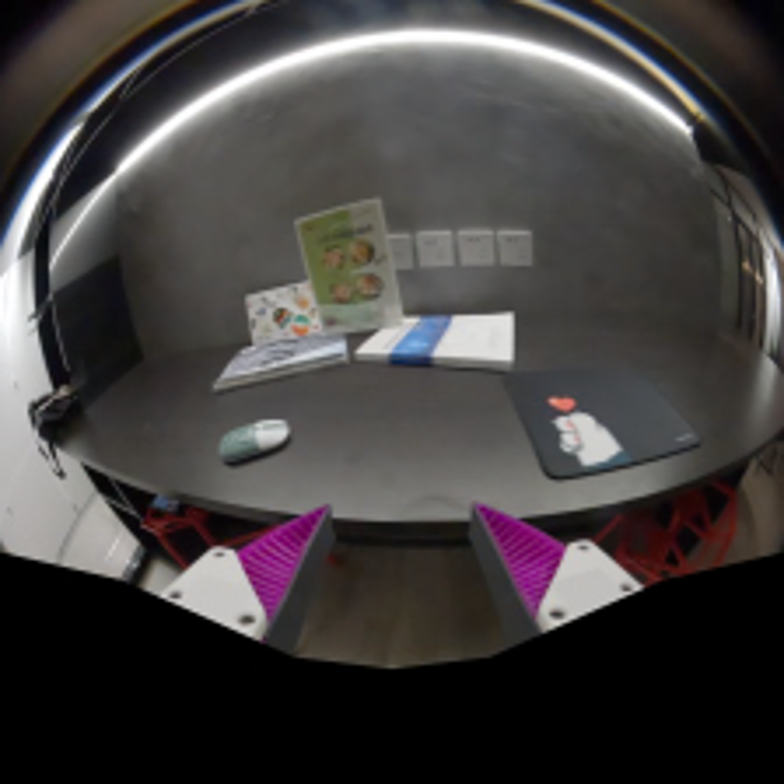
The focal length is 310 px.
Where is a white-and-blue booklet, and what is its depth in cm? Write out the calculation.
Location: (449, 341)
Endpoints: (369, 341), (512, 341)
Apparent size = 512 − 369 = 143 px
Physical size ≈ 29.4 cm
Depth = focal length × physical size / apparent size = 310 × 29.4 / 143 = 63.7 cm
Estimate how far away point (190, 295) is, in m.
0.82
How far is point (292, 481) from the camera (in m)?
0.34
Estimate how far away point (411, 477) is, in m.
0.32
